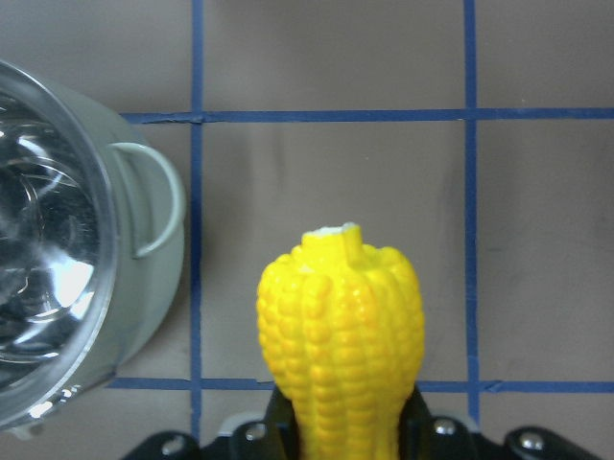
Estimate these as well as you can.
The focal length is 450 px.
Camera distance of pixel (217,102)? 396 millimeters
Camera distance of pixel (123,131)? 313 millimeters
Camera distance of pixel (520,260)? 386 millimeters
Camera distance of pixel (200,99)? 397 millimeters
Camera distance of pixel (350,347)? 115 millimeters
